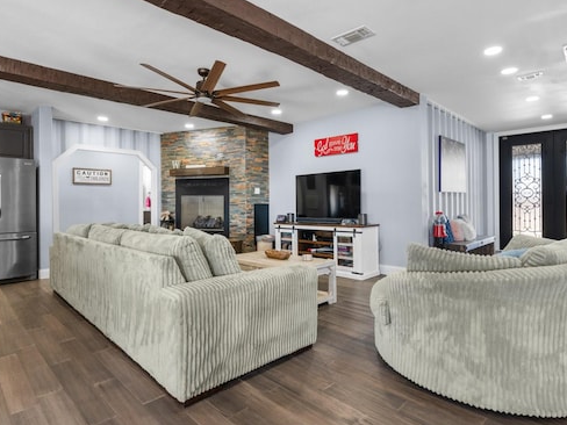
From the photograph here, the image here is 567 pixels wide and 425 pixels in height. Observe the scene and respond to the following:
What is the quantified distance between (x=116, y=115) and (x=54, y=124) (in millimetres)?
1139

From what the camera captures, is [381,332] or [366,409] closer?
[366,409]

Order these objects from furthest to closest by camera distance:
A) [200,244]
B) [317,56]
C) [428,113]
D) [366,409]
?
1. [428,113]
2. [317,56]
3. [200,244]
4. [366,409]

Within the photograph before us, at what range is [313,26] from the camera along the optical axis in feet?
9.59

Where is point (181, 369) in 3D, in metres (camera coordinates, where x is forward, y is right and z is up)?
(1.97, -0.56, -0.86)

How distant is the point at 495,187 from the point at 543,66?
3868mm

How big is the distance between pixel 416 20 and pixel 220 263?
2.49 meters

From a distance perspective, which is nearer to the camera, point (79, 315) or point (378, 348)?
point (378, 348)

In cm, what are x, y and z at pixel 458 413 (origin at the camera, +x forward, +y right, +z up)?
(192, 92, -106)

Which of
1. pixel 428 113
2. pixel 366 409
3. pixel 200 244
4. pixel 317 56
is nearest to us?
pixel 366 409

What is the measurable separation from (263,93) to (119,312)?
3345 mm

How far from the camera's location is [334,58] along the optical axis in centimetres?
332

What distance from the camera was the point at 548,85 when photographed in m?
4.46

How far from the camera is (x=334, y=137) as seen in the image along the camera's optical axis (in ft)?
19.6

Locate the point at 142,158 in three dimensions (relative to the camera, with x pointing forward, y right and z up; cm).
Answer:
(713, -287, 111)

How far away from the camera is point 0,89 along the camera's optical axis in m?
4.51

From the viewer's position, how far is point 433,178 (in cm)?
526

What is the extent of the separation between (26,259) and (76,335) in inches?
114

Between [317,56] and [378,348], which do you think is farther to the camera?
[317,56]

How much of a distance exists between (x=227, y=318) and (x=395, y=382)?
112cm

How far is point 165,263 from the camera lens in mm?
2156

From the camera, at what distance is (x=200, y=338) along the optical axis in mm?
2021

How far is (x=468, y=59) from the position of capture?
368cm
